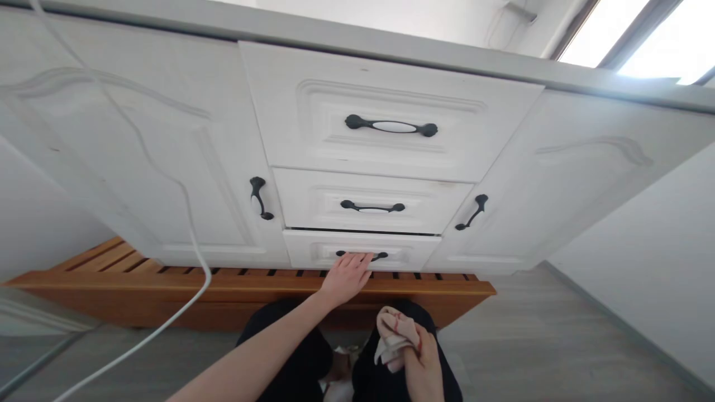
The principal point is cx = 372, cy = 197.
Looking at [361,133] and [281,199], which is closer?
[361,133]

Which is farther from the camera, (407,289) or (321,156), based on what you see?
(407,289)

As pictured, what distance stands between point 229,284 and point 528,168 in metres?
0.86

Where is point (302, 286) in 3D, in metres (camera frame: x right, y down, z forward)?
(-0.212, 0.359, 0.528)

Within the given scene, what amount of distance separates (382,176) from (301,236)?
297 millimetres

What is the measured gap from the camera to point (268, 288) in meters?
0.51

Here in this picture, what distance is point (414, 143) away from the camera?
27.7cm

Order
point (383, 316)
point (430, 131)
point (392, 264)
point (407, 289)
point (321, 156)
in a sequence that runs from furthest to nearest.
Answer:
point (407, 289), point (392, 264), point (383, 316), point (321, 156), point (430, 131)

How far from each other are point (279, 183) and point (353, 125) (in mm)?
204

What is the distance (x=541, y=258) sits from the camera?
612 mm

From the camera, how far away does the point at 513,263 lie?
62.2cm

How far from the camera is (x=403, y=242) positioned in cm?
46.2

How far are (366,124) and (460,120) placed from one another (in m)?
0.14

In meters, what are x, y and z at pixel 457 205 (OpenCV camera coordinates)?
(0.193, 0.021, 0.394)

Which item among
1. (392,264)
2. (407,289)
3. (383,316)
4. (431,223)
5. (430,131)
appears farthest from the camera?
(407,289)

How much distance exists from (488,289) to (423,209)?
20.55 inches

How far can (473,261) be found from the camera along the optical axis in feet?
1.91

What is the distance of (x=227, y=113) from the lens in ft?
0.81

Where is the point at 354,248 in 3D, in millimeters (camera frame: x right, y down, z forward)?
(-47, 179, 467)

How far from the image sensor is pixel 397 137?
268 millimetres

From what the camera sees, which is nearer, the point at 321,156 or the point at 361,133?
the point at 361,133

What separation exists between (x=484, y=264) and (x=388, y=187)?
55.9 cm

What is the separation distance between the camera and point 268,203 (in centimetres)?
37.4
